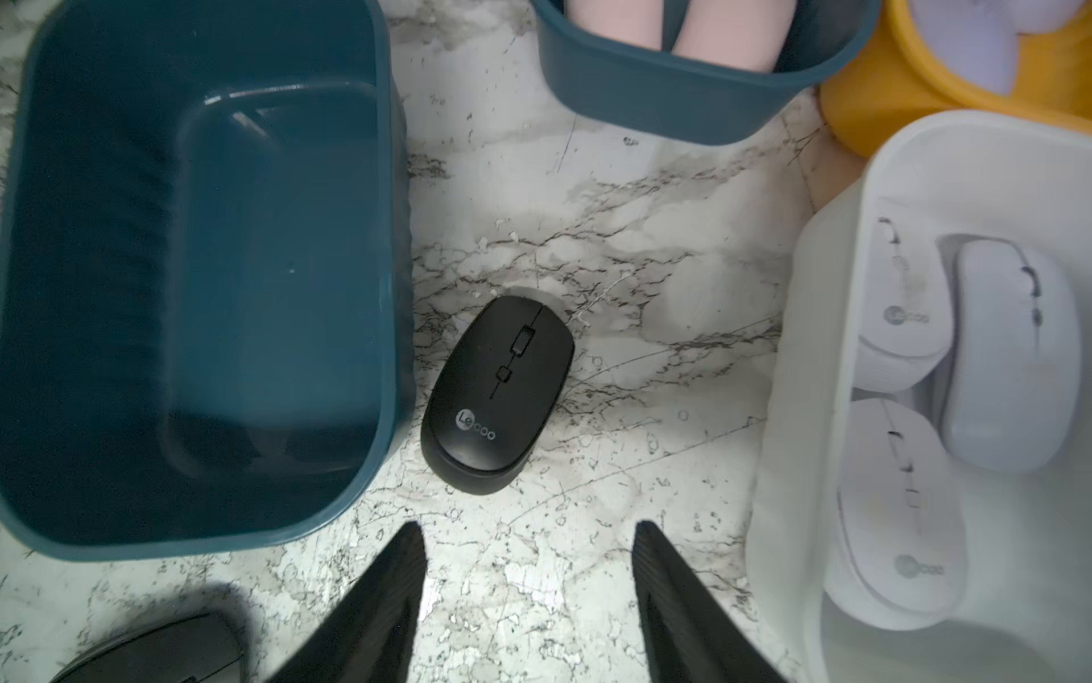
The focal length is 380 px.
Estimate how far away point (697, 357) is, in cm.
21.7
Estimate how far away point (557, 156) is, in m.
0.237
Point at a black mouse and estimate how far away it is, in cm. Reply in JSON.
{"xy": [496, 396], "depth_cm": 18.7}
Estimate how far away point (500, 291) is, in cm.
22.5
